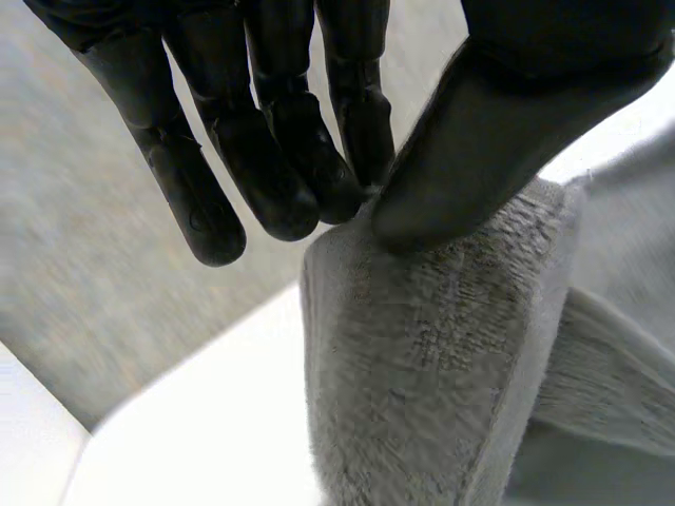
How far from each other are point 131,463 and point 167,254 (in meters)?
0.293

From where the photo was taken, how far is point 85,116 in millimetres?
576

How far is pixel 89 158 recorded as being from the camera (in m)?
0.584

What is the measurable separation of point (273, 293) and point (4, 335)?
38.4 cm

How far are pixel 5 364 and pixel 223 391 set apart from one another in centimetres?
30.6

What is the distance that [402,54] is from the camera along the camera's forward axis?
0.732 metres

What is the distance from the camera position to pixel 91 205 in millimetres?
592

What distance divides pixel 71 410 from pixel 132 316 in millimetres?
165

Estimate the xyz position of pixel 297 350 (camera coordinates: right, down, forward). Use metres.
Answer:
(-0.049, 0.114, 0.500)

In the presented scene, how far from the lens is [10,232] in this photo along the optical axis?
0.562m

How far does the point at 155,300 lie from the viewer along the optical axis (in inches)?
25.20

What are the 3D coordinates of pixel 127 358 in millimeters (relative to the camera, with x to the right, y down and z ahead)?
(-327, 159, 636)

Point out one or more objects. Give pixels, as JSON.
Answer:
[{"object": "cloth", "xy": [431, 358]}]

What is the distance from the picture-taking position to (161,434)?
1.628 ft

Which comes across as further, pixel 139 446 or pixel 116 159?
pixel 116 159

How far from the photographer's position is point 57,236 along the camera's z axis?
0.583 metres

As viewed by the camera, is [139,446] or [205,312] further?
[205,312]
